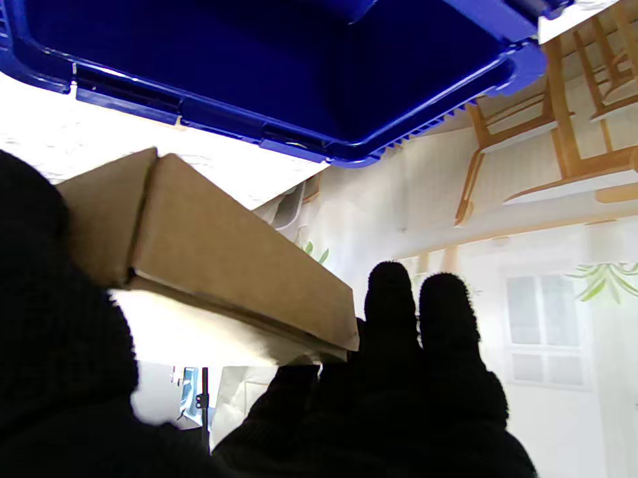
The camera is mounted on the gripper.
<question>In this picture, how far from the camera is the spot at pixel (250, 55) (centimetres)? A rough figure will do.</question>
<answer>32 cm, roughly.</answer>
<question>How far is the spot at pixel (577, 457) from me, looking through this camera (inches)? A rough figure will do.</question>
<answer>17 in, roughly.</answer>
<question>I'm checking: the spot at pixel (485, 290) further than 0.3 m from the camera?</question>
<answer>yes</answer>
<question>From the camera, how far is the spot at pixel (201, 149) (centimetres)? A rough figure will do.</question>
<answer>Its depth is about 68 cm.</answer>
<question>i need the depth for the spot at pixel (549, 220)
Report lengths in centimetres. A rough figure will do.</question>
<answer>Close to 52 cm.</answer>
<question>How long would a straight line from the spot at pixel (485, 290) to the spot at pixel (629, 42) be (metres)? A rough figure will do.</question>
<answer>Around 0.40 m, point to point.</answer>
